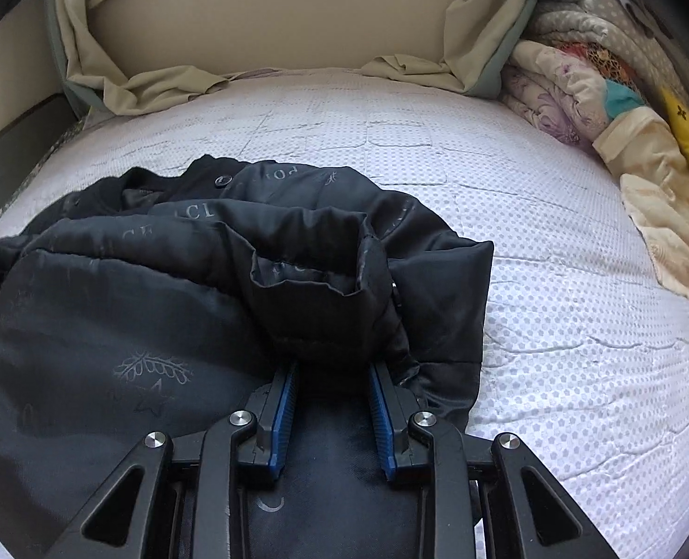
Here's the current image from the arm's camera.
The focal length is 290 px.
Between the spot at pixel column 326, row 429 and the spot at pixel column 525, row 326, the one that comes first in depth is the spot at pixel column 326, row 429.
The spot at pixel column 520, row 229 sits 18.4 cm from the camera.
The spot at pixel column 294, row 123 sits 33.0 cm from the camera.
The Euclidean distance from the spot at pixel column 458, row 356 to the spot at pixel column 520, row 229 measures 13.2 cm.
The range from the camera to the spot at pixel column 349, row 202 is 15.2 cm.
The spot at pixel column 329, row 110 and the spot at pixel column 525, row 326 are 36.4 cm apart.
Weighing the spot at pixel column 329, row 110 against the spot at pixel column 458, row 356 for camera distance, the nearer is the spot at pixel column 458, row 356.
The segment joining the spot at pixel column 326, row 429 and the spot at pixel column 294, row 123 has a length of 35.1 cm.
